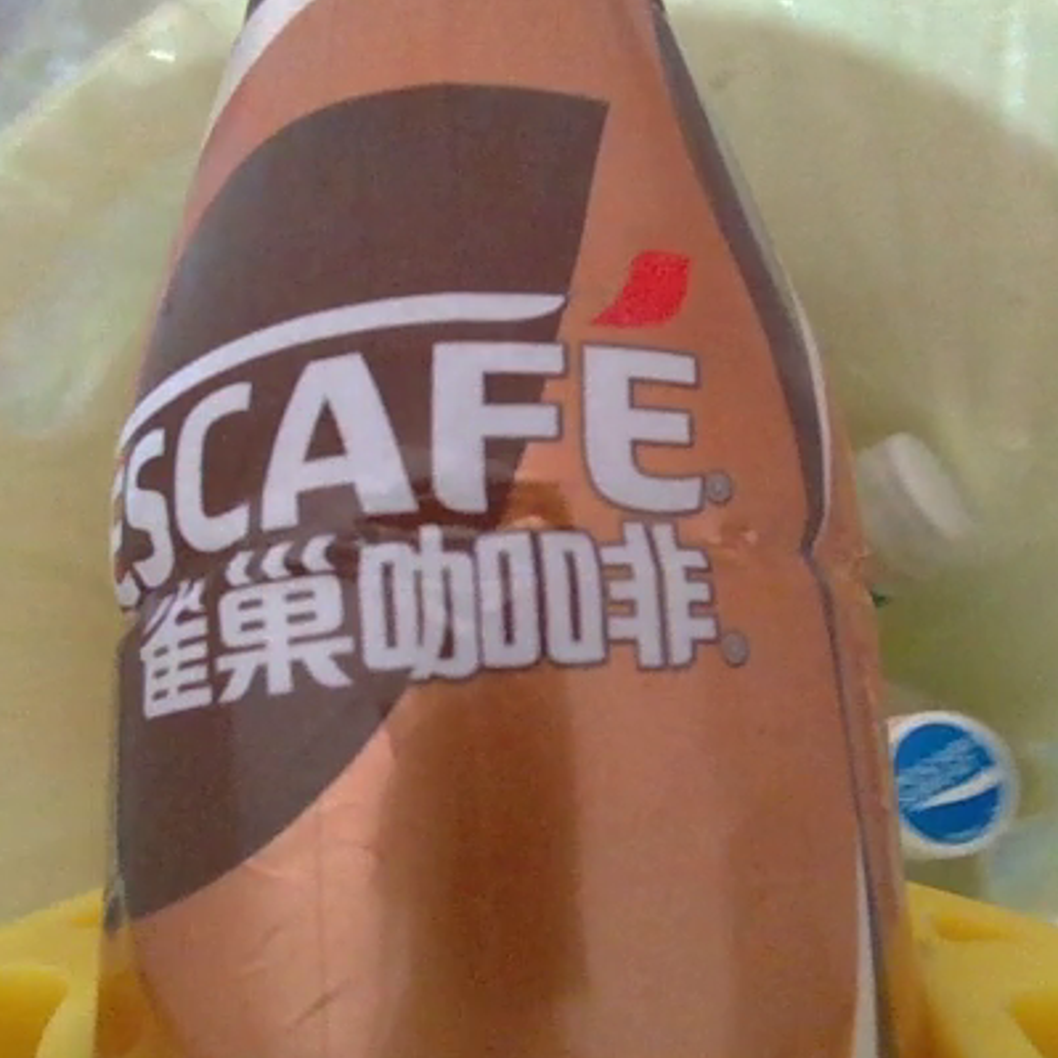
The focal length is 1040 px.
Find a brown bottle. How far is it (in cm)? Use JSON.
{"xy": [505, 871], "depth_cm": 5.7}
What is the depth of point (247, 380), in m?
0.066
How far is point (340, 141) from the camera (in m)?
0.069
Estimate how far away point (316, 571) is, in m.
0.061
